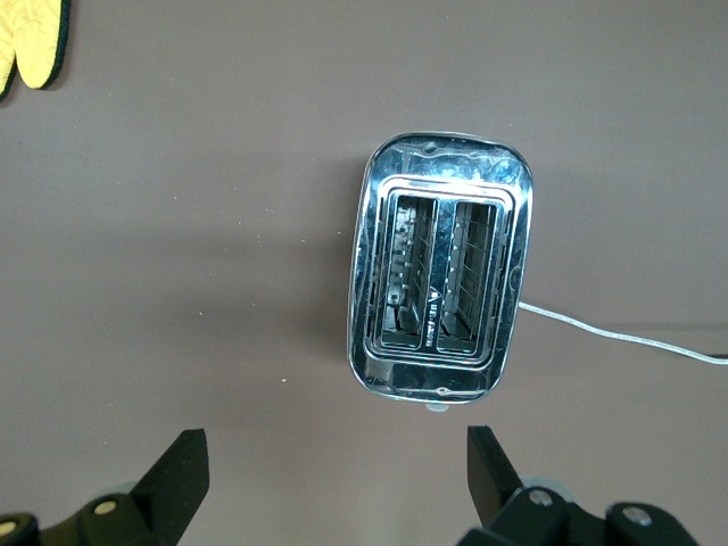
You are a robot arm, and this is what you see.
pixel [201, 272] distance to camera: 23.1 in
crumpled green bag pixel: No crumpled green bag in view
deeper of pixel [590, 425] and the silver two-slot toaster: Pixel [590, 425]
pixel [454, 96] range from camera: 21.3 in
